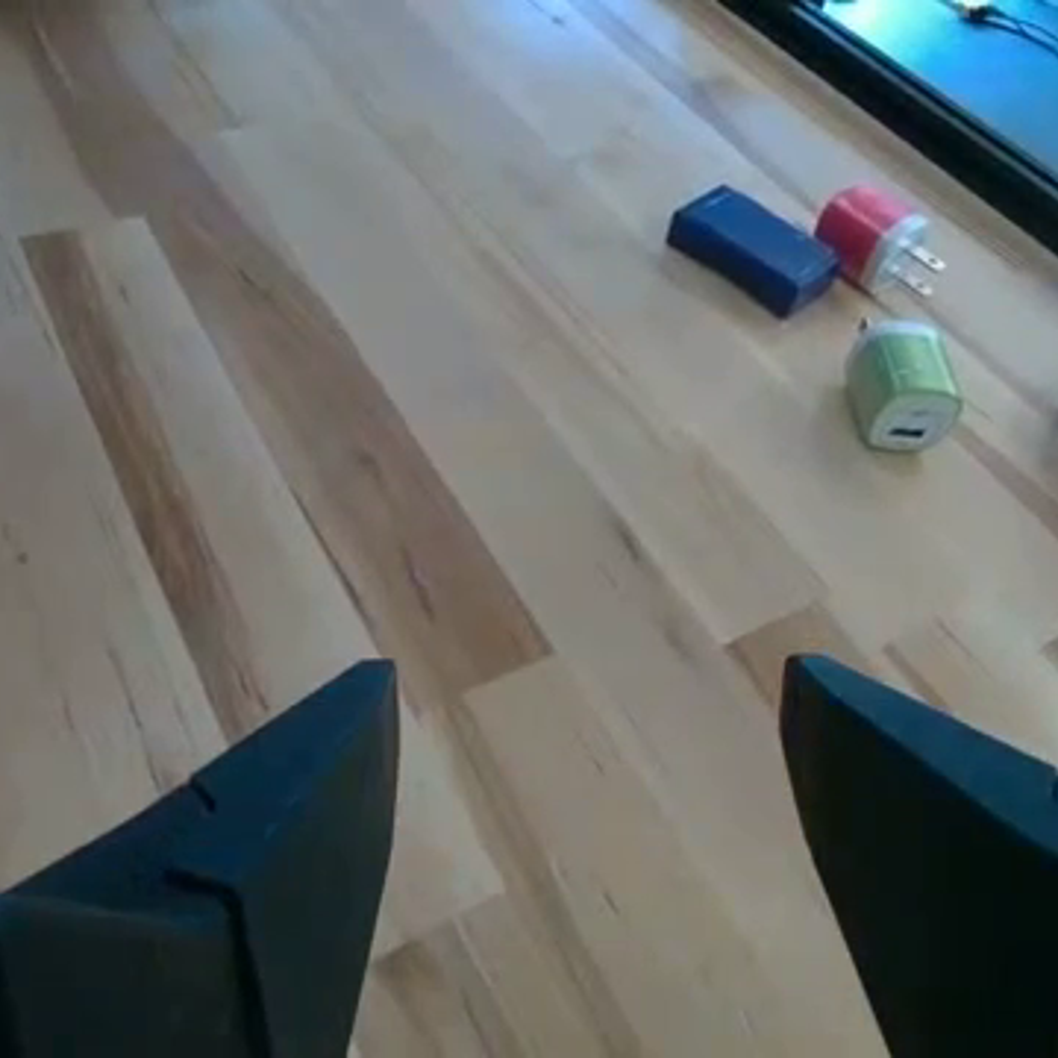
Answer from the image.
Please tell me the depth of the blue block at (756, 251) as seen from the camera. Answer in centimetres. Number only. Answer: 36.9
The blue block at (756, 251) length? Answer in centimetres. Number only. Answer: 6.2
